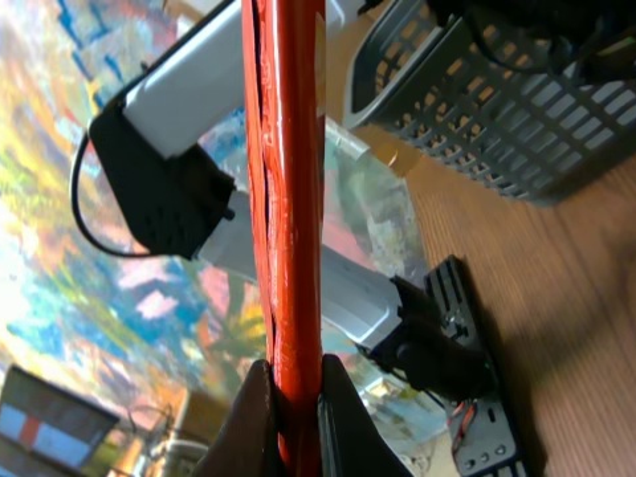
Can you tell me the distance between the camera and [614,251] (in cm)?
46.0

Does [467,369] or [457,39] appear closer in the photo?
[457,39]

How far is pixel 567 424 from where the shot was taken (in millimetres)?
408

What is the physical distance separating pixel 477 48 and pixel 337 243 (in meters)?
0.756

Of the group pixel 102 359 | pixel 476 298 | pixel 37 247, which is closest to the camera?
pixel 476 298

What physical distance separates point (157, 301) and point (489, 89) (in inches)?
45.55

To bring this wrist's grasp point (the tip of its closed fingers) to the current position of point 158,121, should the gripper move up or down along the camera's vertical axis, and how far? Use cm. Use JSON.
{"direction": "up", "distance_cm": 11.6}

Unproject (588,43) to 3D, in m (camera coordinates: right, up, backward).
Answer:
(0.189, 0.137, -0.311)

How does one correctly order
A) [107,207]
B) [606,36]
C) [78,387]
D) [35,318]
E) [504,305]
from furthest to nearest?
[78,387] > [35,318] > [107,207] > [504,305] > [606,36]

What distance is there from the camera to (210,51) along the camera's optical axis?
0.889 ft

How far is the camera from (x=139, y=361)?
1.510m

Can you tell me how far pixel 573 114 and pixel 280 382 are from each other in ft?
1.612

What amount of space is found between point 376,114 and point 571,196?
276 mm

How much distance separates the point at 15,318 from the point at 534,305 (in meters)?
1.603

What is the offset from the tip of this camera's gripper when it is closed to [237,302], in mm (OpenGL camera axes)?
(-237, -159, -1193)

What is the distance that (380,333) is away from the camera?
0.411 meters

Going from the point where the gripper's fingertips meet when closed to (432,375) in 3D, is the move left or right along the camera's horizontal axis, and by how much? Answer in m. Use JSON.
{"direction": "right", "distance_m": 0.121}

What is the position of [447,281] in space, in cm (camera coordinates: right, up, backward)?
(18.3, -6.1, -62.7)

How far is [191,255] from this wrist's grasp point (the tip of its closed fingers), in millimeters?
266

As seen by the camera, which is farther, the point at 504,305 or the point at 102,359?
the point at 102,359

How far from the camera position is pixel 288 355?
78mm

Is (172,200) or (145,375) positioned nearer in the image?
(172,200)

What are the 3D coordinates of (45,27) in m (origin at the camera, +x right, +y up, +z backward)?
(-0.561, 0.436, -0.840)

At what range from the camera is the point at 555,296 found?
49.0 cm

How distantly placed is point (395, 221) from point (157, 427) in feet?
3.769

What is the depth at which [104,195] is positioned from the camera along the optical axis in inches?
40.94

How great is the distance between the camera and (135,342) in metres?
1.448
